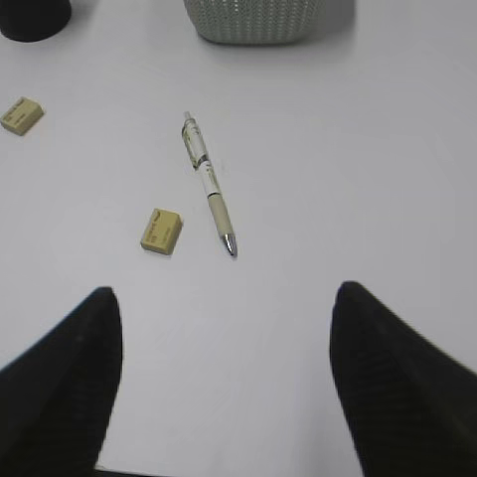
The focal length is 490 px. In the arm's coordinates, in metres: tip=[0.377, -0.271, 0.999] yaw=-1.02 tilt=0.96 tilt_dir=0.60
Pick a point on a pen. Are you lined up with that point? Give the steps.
Pen: at (192, 134)
Where the gripper would land if lowered straight down: (247, 435)
Offset right in the image ≈ -0.038 m
Offset up in the image ≈ 0.238 m
Image right, in the arm's axes = (cos(yaw), sin(yaw)) = (cos(-1.02), sin(-1.02)) = (0.523, -0.852)
Image up, in the arm's axes = (-sin(yaw), cos(yaw)) = (0.852, 0.523)
Move = offset right · image right + offset up · image up = -0.038 · (0.523, -0.852) + 0.238 · (0.852, 0.523) = (0.183, 0.157) m
Target = tip + move = (0.377, -0.271) + (0.183, 0.157) = (0.560, -0.114) m
Distance to move = √(0.183² + 0.157²) = 0.241 m
Lined up (within 0.02 m)? 0.241 ≥ 0.02, so no
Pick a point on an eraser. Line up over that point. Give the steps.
Eraser: at (163, 229)
Where the gripper would land if lowered straight down: (247, 435)
Offset right in the image ≈ -0.058 m
Offset up in the image ≈ 0.144 m
Image right, in the arm's axes = (cos(yaw), sin(yaw)) = (cos(-1.02), sin(-1.02)) = (0.523, -0.852)
Image up, in the arm's axes = (-sin(yaw), cos(yaw)) = (0.852, 0.523)
Move = offset right · image right + offset up · image up = -0.058 · (0.523, -0.852) + 0.144 · (0.852, 0.523) = (0.092, 0.125) m
Target = tip + move = (0.377, -0.271) + (0.092, 0.125) = (0.469, -0.146) m
Distance to move = √(0.092² + 0.125²) = 0.155 m
Lined up already (within 0.02 m)? 0.155 ≥ 0.02, so no
